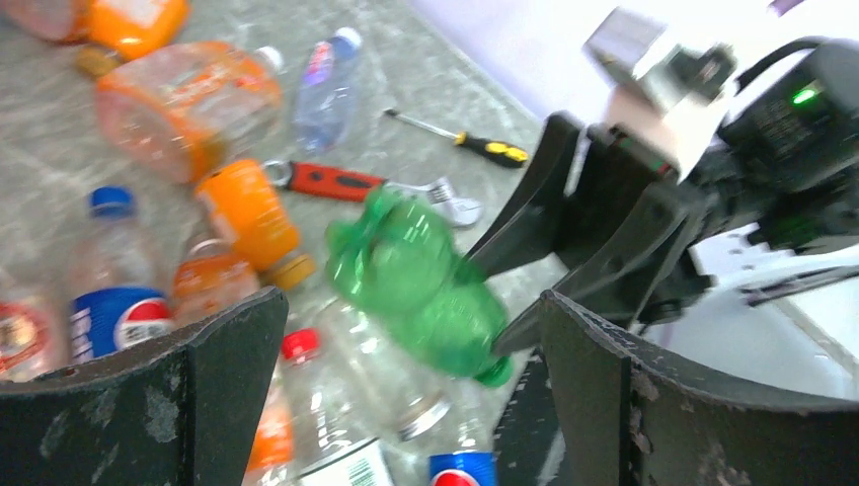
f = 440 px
Prompt: For a person standing opposite the camera and facing it, which side of the green bottle @ <398, 270> is the Pepsi bottle @ <118, 277> on from their point of view, left or right?
Response: Right

Prompt: Sideways bump of the orange juice bottle @ <188, 101> with the gripper: trailing edge is right or left, camera view?
Response: Right

Prompt: Cropping steadily from the left border, which object starts losing pixels first: the orange juice bottle @ <188, 101> or the green bottle @ <398, 270>?
Response: The orange juice bottle

Prompt: Suppose a laser rangefinder on the camera measures both. Which reflection returns sooner, the green bottle @ <398, 270> or the Pepsi bottle @ <118, 277>?
Response: The green bottle

Prompt: Which direction should the green bottle @ <398, 270> be pushed, away from the camera or toward the camera, so it ends up the same distance from the lens as the orange juice bottle @ <188, 101>?
Response: Away from the camera

